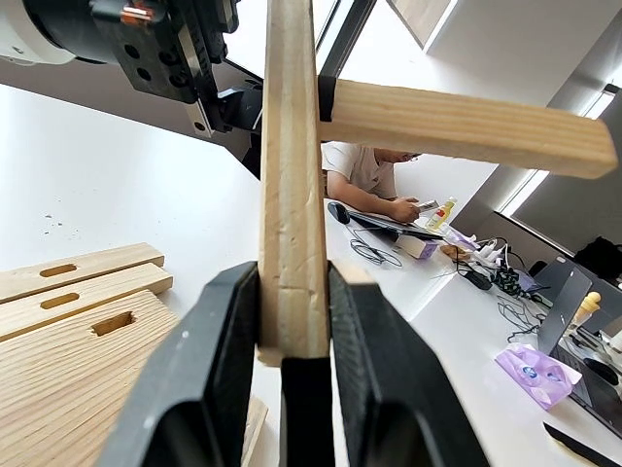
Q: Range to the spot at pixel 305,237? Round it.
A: about 0.10 m
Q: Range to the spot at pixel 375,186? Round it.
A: about 1.33 m
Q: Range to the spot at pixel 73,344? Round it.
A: about 0.23 m
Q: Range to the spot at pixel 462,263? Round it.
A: about 1.18 m
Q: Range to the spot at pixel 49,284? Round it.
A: about 0.27 m
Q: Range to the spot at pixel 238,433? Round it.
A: about 0.07 m
